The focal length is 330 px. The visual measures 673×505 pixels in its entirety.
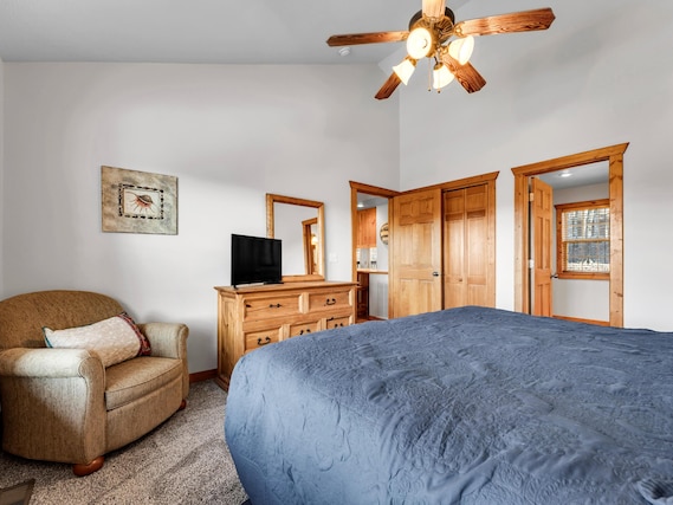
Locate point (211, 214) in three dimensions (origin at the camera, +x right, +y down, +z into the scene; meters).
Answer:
(-1.18, -0.36, 3.14)

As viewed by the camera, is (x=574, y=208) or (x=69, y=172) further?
(x=574, y=208)

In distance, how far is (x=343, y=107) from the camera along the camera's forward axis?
408cm

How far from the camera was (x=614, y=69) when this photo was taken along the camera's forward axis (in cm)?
284

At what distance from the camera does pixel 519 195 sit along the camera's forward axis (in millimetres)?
3502

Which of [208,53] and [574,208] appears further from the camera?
[574,208]

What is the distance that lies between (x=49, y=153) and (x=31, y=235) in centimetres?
62

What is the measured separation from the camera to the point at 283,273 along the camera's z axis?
11.6ft

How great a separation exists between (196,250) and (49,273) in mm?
1021

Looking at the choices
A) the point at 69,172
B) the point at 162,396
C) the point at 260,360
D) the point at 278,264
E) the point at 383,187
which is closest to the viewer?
the point at 260,360

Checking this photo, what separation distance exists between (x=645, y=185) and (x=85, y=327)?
4434 millimetres

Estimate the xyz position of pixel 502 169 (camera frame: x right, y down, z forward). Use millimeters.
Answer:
(1901, -945, 3649)

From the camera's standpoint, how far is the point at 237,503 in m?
1.52

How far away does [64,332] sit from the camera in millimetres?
2071

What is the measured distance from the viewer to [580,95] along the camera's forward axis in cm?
304

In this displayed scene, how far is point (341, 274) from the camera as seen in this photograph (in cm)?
408

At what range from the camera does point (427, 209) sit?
14.3ft

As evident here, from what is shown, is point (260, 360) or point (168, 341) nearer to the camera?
point (260, 360)

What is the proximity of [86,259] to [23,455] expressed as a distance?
1.32 meters

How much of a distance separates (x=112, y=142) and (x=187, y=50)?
1008mm

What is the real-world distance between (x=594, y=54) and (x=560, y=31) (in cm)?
46

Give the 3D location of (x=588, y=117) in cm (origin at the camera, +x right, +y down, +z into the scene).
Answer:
(239, -128, 299)

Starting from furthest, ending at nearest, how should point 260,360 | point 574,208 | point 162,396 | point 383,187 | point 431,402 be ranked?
point 574,208
point 383,187
point 162,396
point 260,360
point 431,402
